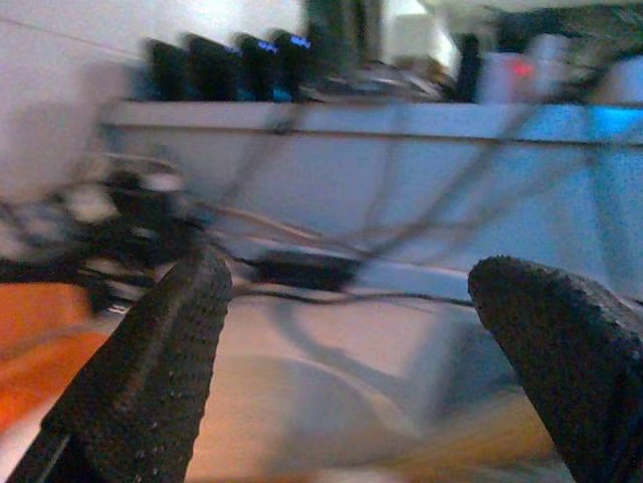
(1) What's nearer the camera in this picture, the spot at pixel (503,334) or the spot at pixel (393,83)?
[1] the spot at pixel (393,83) [2] the spot at pixel (503,334)
Solution: 2
(2) How big is the depth gap between the spot at pixel (294,284) and the spot at pixel (357,413)?
[1] 0.485 m [2] 2.331 m [3] 1.063 m [4] 0.221 m
Solution: 4
(3) Which sits closer to the camera, the spot at pixel (69,210) or the spot at pixel (331,350), in this frame?
[1] the spot at pixel (69,210) [2] the spot at pixel (331,350)
Solution: 2
